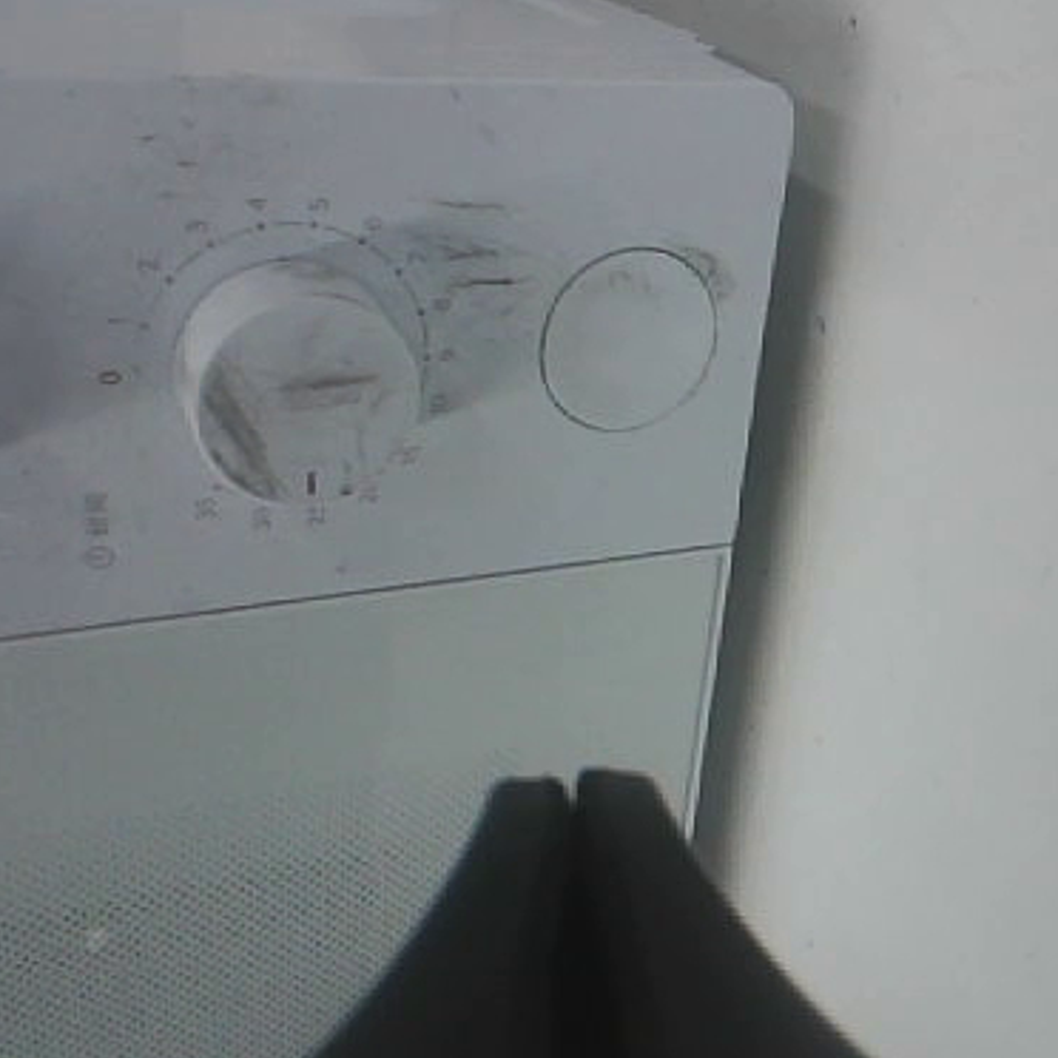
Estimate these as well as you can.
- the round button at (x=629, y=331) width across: 35 millimeters.
